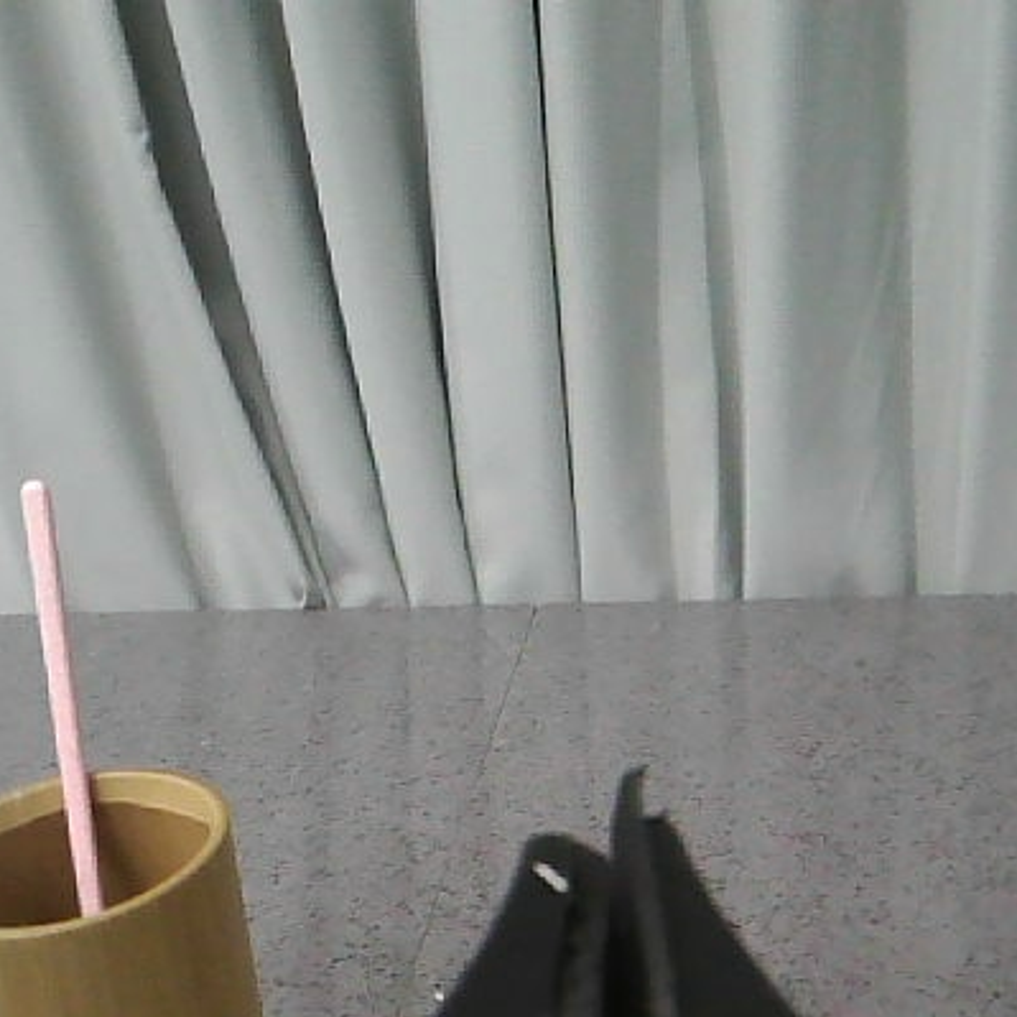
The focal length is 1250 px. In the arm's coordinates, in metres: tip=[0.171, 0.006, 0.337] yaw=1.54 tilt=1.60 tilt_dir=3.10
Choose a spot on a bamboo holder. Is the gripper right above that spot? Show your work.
Bamboo holder: at (103, 1008)
Going straight down, the gripper lands: below the image
Gap right in the image: about -0.132 m
Gap up in the image: about 0.158 m
Image right, in the arm's axes = (cos(yaw), sin(yaw)) = (cos(1.54), sin(1.54)) = (0.031, 1.000)
Image up, in the arm's axes = (-sin(yaw), cos(yaw)) = (-1.000, 0.031)
Move = gap right * image right + gap up * image up = -0.132 * (0.031, 1.000) + 0.158 * (-1.000, 0.031) = (-0.162, -0.127) m
New position = tip + move = (0.171, 0.006) + (-0.162, -0.127) = (0.009, -0.121) m
Distance to move = sqrt((-0.162)^2 + (-0.127)^2) = 0.206 m
Lined up (within 0.02 m)? 0.206 >= 0.02, so no
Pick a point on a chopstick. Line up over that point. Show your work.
Chopstick: at (59, 692)
Going straight down, the gripper lands: below the image
Gap right in the image: about -0.161 m
Gap up in the image: about 0.234 m
Image right, in the arm's axes = (cos(yaw), sin(yaw)) = (cos(1.54), sin(1.54)) = (0.031, 1.000)
Image up, in the arm's axes = (-sin(yaw), cos(yaw)) = (-1.000, 0.031)
Move = gap right * image right + gap up * image up = -0.161 * (0.031, 1.000) + 0.234 * (-1.000, 0.031) = (-0.239, -0.154) m
New position = tip + move = (0.171, 0.006) + (-0.239, -0.154) = (-0.068, -0.148) m
Distance to move = sqrt((-0.239)^2 + (-0.154)^2) = 0.284 m
Lined up before moving (within 0.02 m)? 0.284 >= 0.02, so no
